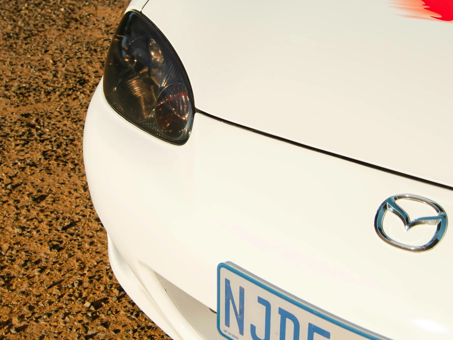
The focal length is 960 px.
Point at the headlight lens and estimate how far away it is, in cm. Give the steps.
Position in the image: (147, 80)
Opposite edges: (121, 20), (176, 142)
Size in the image = √((176 − 121)² + (142 − 20)²) = 134 px
True size ≈ 22.6 cm
Depth = focal length × true size / size in the image = 960 × 22.6 / 134 = 161.9 cm
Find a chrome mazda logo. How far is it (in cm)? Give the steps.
Position in the image: (409, 222)
Opposite edges: (374, 218), (446, 224)
Size in the image = √((446 − 374)² + (224 − 218)²) = 72 px
True size ≈ 9.7 cm
Depth = focal length × true size / size in the image = 960 × 9.7 / 72 = 129.3 cm
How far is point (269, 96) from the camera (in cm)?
147.8
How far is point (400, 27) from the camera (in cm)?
149.7
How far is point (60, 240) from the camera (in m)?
2.046
